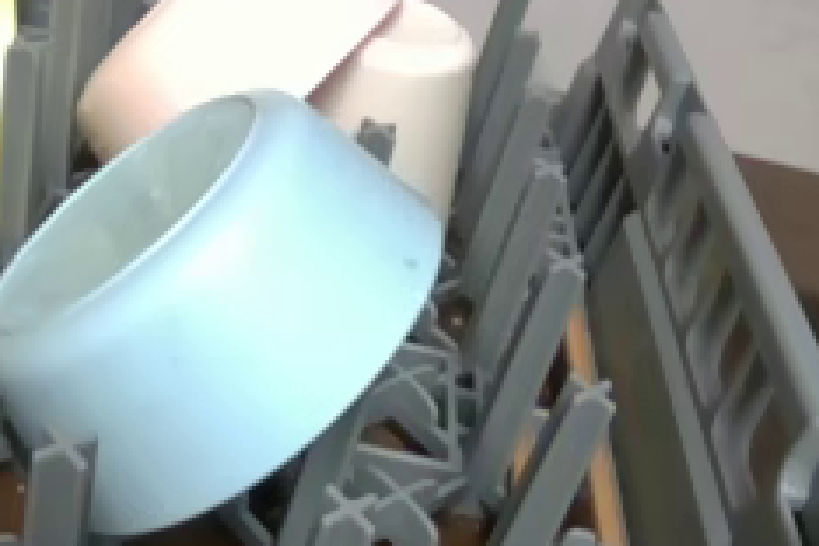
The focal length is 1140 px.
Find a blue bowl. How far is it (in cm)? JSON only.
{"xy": [218, 292], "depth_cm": 22.4}
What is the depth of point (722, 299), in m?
0.31
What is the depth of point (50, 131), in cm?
37.7
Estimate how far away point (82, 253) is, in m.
0.27
